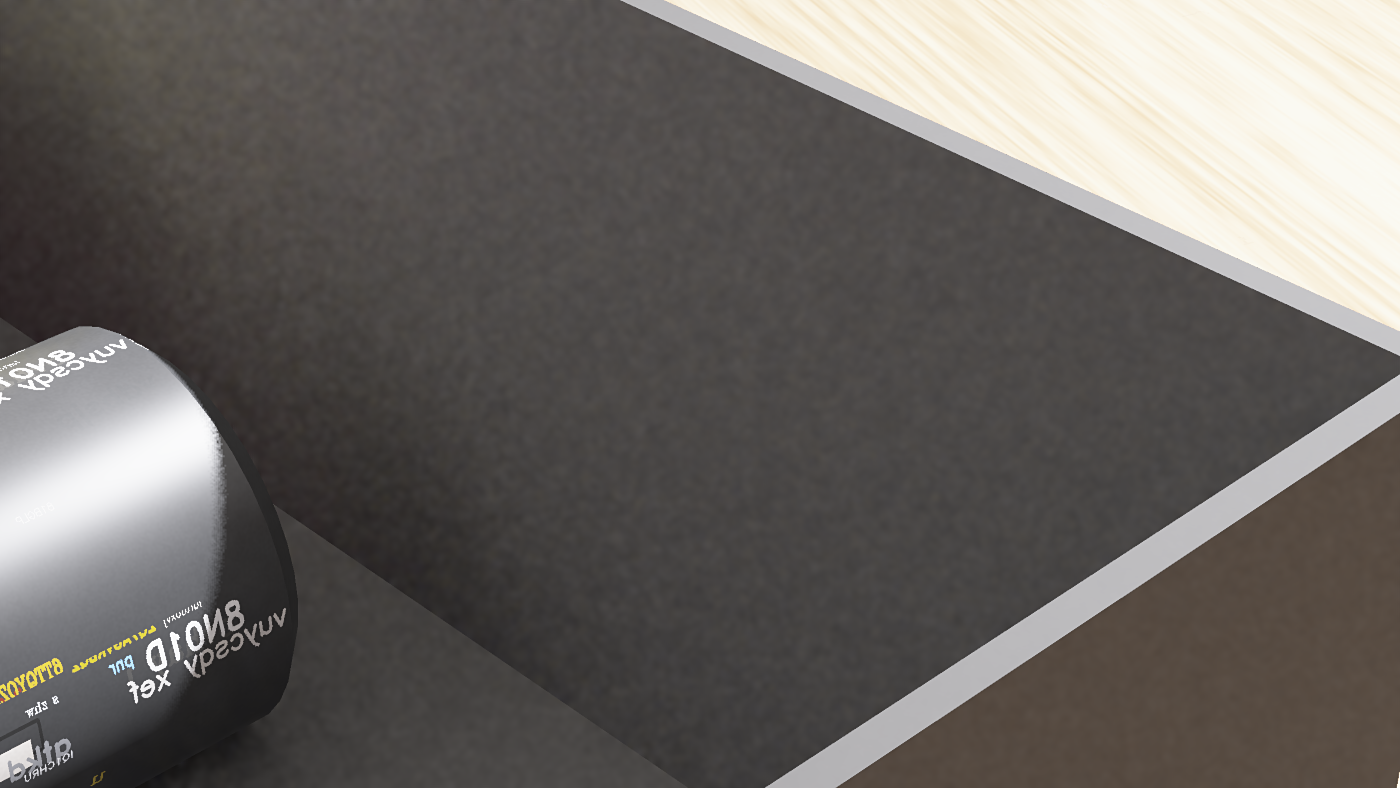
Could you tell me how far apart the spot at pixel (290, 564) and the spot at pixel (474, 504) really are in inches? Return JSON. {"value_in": 2.1}
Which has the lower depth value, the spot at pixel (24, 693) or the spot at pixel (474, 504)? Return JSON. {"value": "spot at pixel (24, 693)"}
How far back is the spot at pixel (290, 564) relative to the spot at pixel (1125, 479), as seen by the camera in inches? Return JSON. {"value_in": 4.0}
